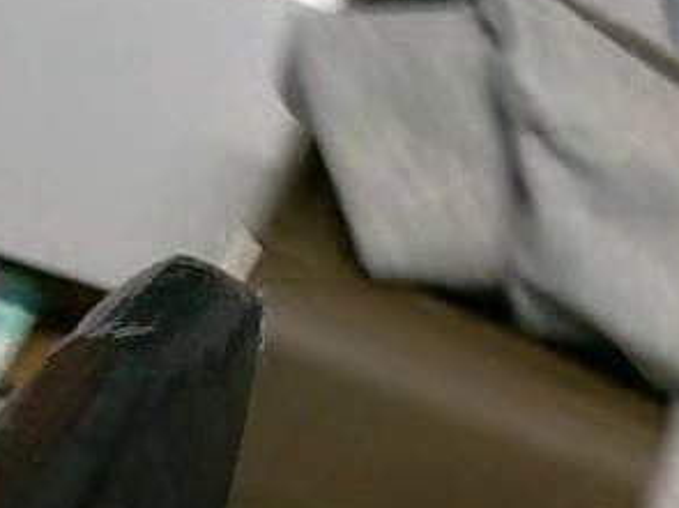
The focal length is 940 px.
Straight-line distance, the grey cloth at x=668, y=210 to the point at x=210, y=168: 0.20 metres.
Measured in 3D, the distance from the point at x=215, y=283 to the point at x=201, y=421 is 0.02 metres.
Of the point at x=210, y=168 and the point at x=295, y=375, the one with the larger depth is the point at x=210, y=168.
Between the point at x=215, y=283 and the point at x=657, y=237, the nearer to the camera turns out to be the point at x=215, y=283.
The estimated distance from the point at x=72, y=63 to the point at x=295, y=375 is 0.19 metres.
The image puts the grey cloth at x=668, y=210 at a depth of 0.22 metres.
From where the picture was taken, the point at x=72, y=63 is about 0.35 metres away.
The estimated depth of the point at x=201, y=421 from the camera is 0.08 metres.
